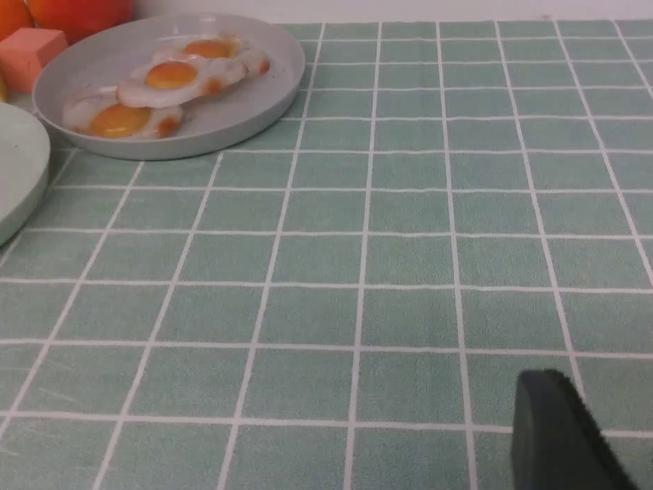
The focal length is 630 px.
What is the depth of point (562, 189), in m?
0.369
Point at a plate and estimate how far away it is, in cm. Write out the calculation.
Location: (228, 116)
Opposite edges: (33, 102), (303, 72)
Size in pixels = √((303 − 33)² + (102 − 72)²) = 272 px
Actual size ≈ 18.2 cm
Distance from the camera = focal length × actual size / size in pixels = 630 × 18.2 / 272 = 42.2 cm
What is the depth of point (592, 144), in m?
0.401
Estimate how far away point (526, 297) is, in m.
0.309
